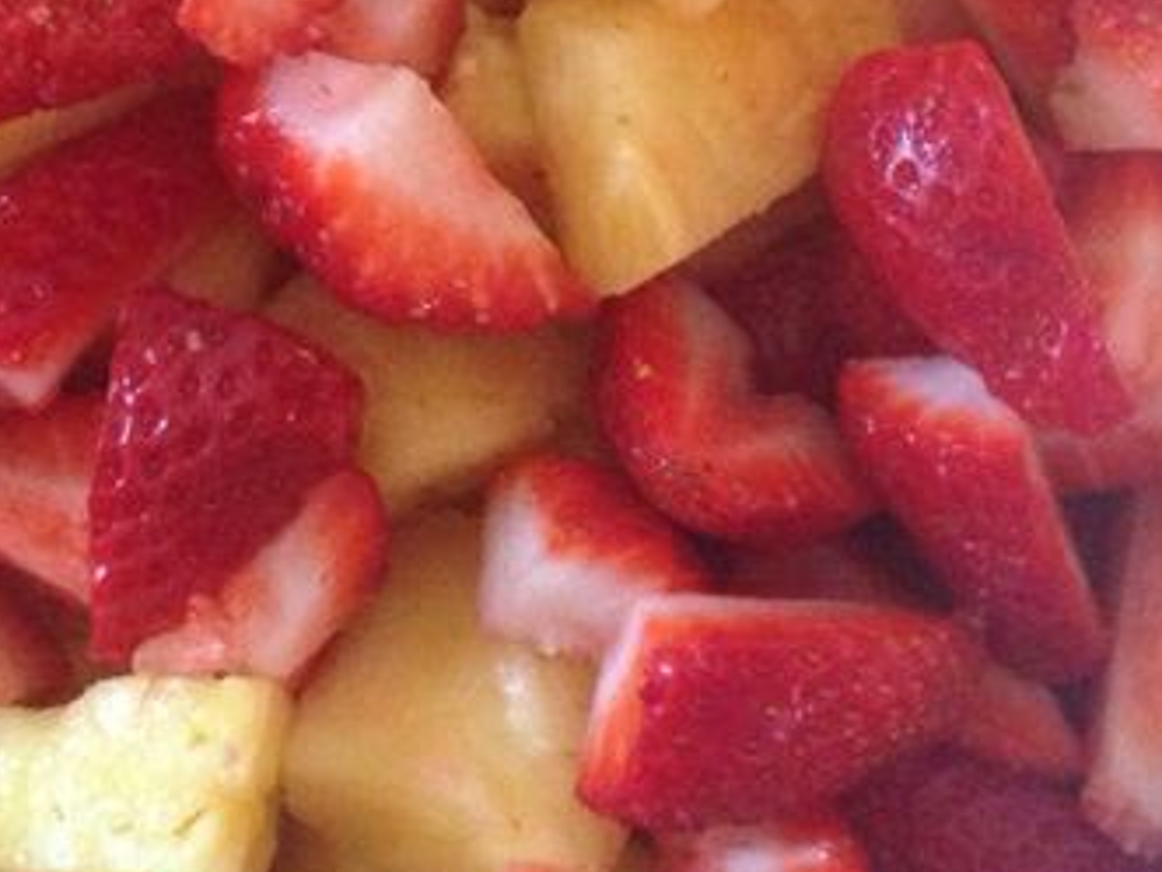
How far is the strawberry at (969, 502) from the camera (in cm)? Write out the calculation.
Opposite edges: (862, 361), (1087, 676)
Physical size ~ 3.3 cm
Size in the image = sqrt((1087 - 862)**2 + (676 - 361)**2) = 387 px
Focal length ~ 3880 px
Distance from the camera = focal length * physical size / size in the image = 3880 * 3.3 / 387 = 33.1 cm
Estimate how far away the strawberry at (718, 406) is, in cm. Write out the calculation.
Opposite edges: (612, 308), (839, 535)
Physical size ~ 2.7 cm
Size in the image = sqrt((839 - 612)**2 + (535 - 308)**2) = 321 px
Distance from the camera = focal length * physical size / size in the image = 3880 * 2.7 / 321 = 32.6 cm
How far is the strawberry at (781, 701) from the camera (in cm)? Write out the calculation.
Opposite edges: (589, 708), (956, 725)
Physical size ~ 3.0 cm
Size in the image = sqrt((956 - 589)**2 + (725 - 708)**2) = 367 px
Distance from the camera = focal length * physical size / size in the image = 3880 * 3.0 / 367 = 31.7 cm
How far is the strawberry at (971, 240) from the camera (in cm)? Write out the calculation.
Opposite edges: (880, 52), (1052, 438)
Physical size ~ 3.5 cm
Size in the image = sqrt((1052 - 880)**2 + (438 - 52)**2) = 423 px
Distance from the camera = focal length * physical size / size in the image = 3880 * 3.5 / 423 = 32.1 cm
